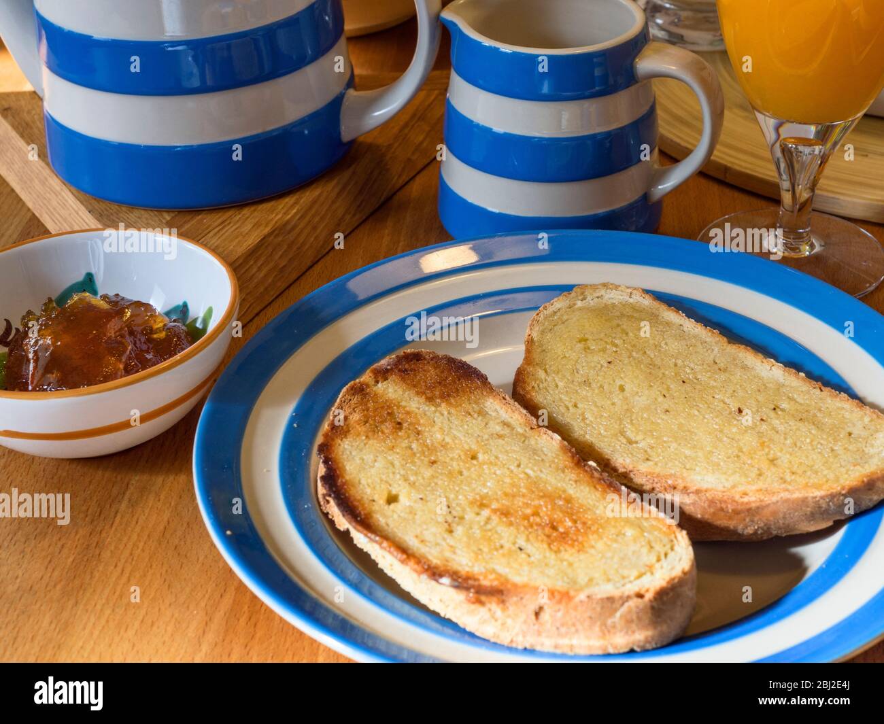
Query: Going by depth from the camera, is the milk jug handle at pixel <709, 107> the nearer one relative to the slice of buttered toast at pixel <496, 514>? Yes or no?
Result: no
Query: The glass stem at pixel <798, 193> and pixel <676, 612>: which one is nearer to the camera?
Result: pixel <676, 612>
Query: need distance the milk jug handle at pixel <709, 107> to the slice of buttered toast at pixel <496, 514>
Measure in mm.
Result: around 198 mm
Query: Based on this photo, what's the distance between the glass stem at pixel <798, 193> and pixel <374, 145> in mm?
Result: around 187 mm
